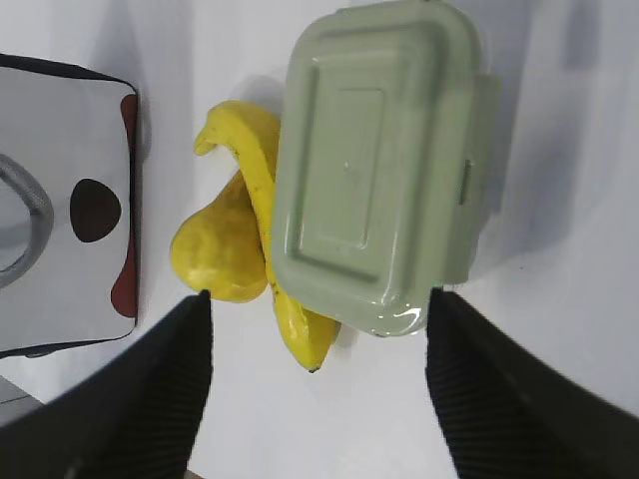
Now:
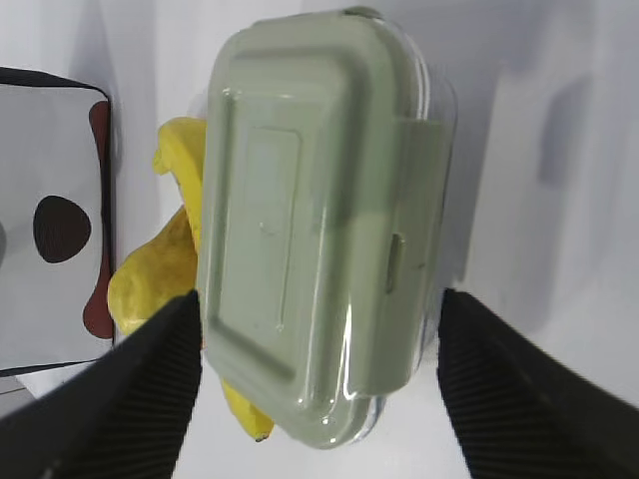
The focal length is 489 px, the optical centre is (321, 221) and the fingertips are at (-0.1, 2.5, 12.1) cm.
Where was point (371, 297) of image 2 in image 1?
[450, 206]
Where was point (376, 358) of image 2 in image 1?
[450, 256]
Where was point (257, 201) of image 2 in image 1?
[341, 147]
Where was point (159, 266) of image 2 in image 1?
[223, 223]
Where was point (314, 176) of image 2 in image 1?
[399, 121]
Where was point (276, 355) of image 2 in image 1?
[359, 268]
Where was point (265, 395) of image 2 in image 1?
[346, 303]
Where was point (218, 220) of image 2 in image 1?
[300, 167]
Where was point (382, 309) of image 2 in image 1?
[456, 217]
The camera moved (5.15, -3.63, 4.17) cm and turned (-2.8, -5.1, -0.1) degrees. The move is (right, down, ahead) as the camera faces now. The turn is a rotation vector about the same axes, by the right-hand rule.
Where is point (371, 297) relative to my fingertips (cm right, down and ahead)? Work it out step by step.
In image 1: (450, 206)
Lens distortion: small
With the camera's turn undone = (450, 206) rotated by (2.8, 5.1, 0.1) degrees = (498, 182)
Parallax in x = 498 - 371 = 127 px
Pixels from centre = 498 - 321 = 177 px
Depth = (focal length * move right - pixels from centre * move ahead) / parallax = (489 * 5.15 - 177 * 4.17) / 127 = (2518.35 - 738.09) / 127 = 1780.26 / 127 = 14.0 cm
Right of the camera = (x - centre x) * depth / focal length = (371 - 321) * 14.0 / 489 = 1.4 cm
Down from the camera = (y - centre y) * depth / focal length = (297 - 221) * 14.0 / 489 = 2.2 cm
Offset = (right, down, depth) - fingertips = (1.4, 2.2, 14.0) - (-0.1, 2.5, 12.1) = (1.5, -0.3, 1.9) cm
Would the fingertips close on that exact spot? no
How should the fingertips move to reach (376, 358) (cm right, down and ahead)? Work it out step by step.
In image 1: (450, 256)
Lens distortion: small
With the camera's turn undone = (450, 256) rotated by (2.8, 5.1, 0.1) degrees = (497, 233)
Parallax in y = 233 - 358 = -125 px
Pixels from centre = 233 - 221 = 12 px
Depth = (focal length * move down - pixels from centre * move ahead) / parallax = (489 * (-3.63) - 12 * 4.17) / (-125) = (-1775.07 - 50.04) / (-125) = -1825.11 / (-125) = 14.6 cm
Right of the camera = (x - centre x) * depth / focal length = (376 - 321) * 14.6 / 489 = 1.6 cm
Down from the camera = (y - centre y) * depth / focal length = (358 - 221) * 14.6 / 489 = 4.1 cm
Offset = (right, down, depth) - fingertips = (1.6, 4.1, 14.6) - (-0.1, 2.5, 12.1) = (1.7, 1.6, 2.5) cm
Would the fingertips close on that exact spot? no
